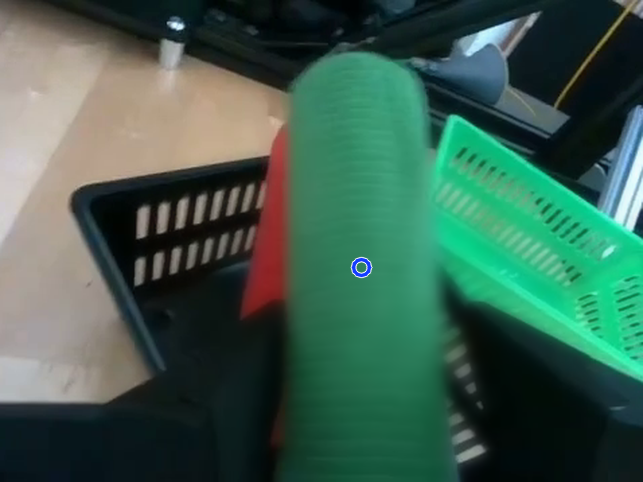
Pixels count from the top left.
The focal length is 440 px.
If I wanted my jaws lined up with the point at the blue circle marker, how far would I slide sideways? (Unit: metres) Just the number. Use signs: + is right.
-0.004
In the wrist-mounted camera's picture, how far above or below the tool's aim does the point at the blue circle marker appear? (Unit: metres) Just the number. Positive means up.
+0.020
